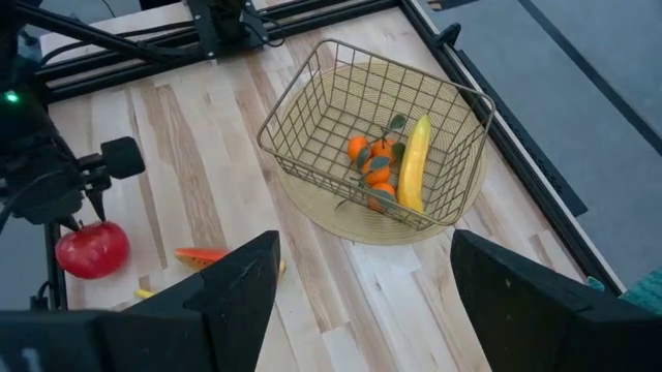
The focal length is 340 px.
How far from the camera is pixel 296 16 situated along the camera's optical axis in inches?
28.15

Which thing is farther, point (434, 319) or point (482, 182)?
point (482, 182)

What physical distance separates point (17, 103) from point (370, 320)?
471 millimetres

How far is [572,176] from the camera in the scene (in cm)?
151.0

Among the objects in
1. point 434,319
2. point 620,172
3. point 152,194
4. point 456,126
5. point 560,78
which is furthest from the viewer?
point 560,78

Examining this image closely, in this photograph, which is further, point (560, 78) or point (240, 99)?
point (560, 78)

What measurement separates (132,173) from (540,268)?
45.4cm

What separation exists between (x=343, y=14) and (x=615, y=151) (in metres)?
1.58

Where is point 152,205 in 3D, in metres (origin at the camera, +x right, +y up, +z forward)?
(-0.290, -0.029, 0.536)

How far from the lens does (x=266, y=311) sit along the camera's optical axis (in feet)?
0.30

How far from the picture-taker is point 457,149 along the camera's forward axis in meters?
0.57

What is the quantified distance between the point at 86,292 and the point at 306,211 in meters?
0.34

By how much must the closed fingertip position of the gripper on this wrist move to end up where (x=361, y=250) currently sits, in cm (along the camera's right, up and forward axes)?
(3.2, -7.8, 40.5)

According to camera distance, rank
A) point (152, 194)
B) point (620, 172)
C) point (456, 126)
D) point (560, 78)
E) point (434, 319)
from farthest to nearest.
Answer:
point (560, 78), point (620, 172), point (456, 126), point (152, 194), point (434, 319)

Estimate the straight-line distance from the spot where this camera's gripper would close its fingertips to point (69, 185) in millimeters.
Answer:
369

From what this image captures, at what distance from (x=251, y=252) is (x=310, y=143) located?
1.678ft

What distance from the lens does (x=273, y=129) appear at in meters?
0.60

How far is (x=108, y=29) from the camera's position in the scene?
2.233 feet

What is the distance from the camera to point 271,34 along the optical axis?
67.8cm

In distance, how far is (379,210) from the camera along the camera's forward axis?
534 mm

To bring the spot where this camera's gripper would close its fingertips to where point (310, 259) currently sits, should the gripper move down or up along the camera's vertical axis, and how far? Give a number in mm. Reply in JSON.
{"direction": "down", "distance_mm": 91}

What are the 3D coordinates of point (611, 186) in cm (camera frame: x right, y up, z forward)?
(124.7, 0.3, 149.2)

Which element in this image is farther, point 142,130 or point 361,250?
point 142,130

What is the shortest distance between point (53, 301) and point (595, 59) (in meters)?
2.42

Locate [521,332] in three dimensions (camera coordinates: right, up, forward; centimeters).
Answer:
(4.1, -3.2, 7.3)

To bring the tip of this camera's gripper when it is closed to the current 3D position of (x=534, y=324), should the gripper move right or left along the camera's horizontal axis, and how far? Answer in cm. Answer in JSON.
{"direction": "right", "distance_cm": 3.1}

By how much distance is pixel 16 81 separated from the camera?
322mm
